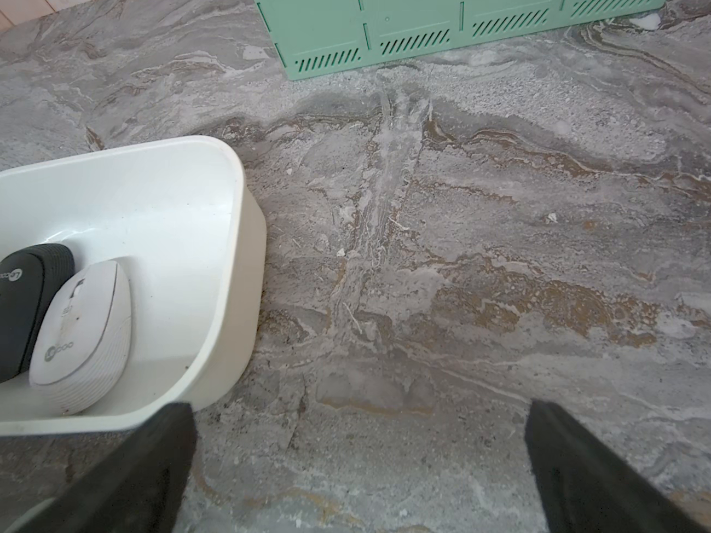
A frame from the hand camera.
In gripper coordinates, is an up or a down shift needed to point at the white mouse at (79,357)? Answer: Down
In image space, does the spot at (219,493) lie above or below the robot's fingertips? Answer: Below
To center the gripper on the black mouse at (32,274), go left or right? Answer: Left
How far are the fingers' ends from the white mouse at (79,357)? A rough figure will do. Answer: 22 centimeters
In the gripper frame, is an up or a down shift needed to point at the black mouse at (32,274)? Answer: Down
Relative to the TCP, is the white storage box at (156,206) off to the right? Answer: Nope
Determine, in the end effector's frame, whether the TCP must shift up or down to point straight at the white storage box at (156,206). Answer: Down
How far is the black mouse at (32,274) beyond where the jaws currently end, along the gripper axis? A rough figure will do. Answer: 16 centimeters
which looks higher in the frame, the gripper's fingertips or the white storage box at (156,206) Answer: The white storage box at (156,206)
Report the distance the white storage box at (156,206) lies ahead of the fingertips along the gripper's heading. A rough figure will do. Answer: 21 centimeters
